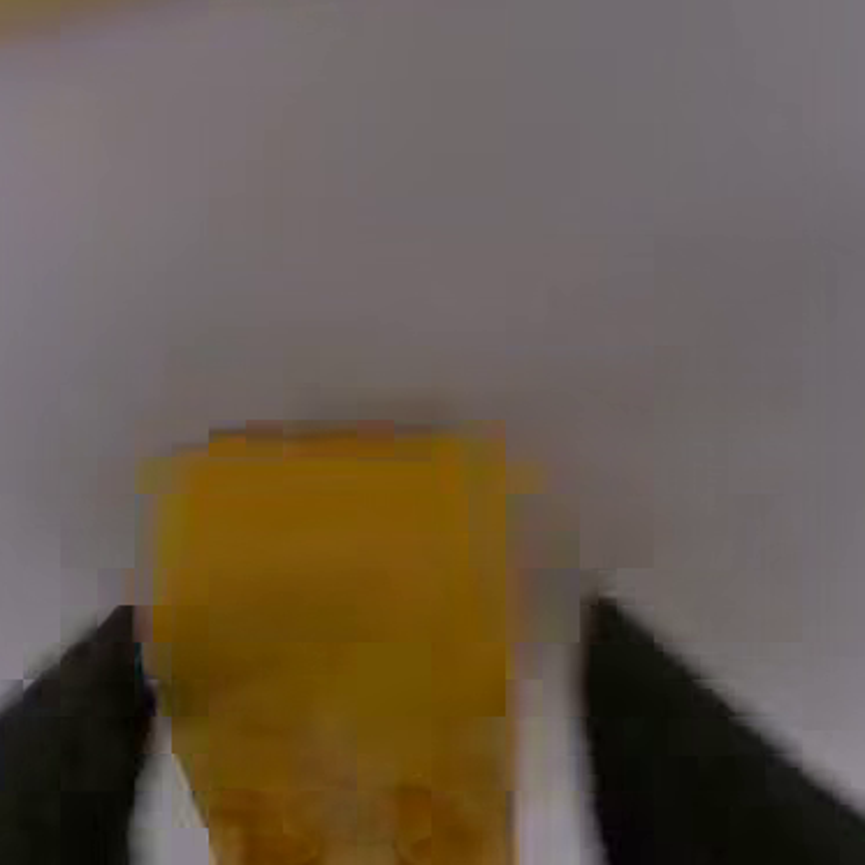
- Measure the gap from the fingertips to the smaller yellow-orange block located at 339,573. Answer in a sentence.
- Measured at the fingertips, my distance to the smaller yellow-orange block located at 339,573 is 0.025 meters.
